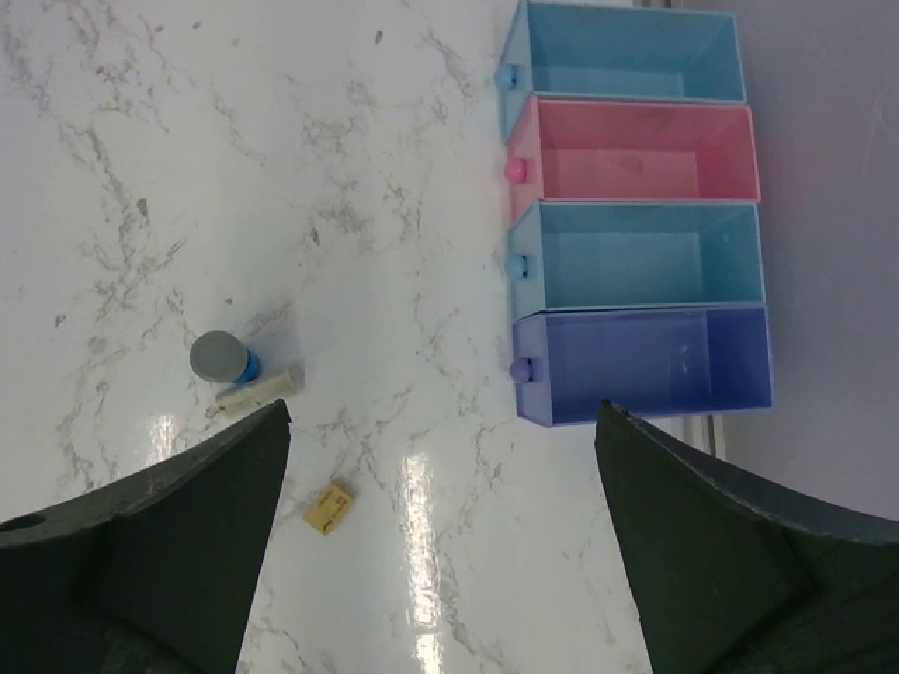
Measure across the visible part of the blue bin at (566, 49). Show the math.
True span ≈ 18.1 cm
Edge pixels: (497, 72), (737, 38)
Span in the image = √((737 - 497)² + (72 - 38)²) = 242 px
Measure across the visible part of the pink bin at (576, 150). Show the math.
True span ≈ 18.0 cm
Edge pixels: (508, 161), (751, 140)
Span in the image = √((751 - 508)² + (161 - 140)²) = 244 px
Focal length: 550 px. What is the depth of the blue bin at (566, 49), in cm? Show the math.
Depth = focal length × true span / span in the image = 550 × 18.1 / 242 = 41.1 cm
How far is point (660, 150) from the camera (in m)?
0.46
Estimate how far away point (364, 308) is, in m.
0.42
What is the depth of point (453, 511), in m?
0.41
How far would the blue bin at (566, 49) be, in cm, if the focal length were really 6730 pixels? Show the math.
Depth = focal length × true span / span in the image = 6730 × 18.1 / 242 = 503.4 cm
